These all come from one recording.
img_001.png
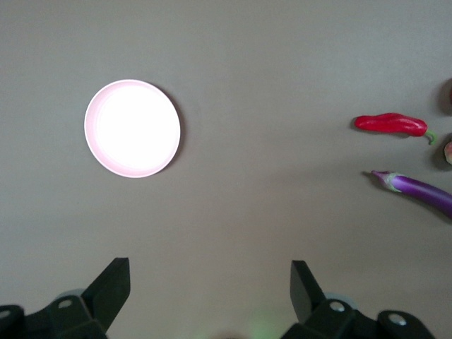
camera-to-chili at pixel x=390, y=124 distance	534 mm
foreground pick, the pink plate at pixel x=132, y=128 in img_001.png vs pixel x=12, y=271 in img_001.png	the pink plate at pixel x=132, y=128 in img_001.png
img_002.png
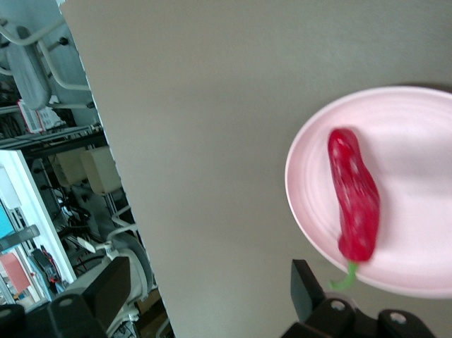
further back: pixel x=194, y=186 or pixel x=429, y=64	pixel x=194, y=186
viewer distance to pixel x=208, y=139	396 mm
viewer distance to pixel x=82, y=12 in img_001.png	534 mm
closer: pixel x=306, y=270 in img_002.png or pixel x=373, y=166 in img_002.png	pixel x=306, y=270 in img_002.png
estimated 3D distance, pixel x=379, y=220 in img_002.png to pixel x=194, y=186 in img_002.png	286 mm
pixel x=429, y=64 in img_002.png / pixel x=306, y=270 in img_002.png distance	193 mm
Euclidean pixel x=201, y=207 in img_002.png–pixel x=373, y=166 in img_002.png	285 mm
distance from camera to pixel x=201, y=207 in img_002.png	466 mm
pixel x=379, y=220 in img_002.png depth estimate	251 mm
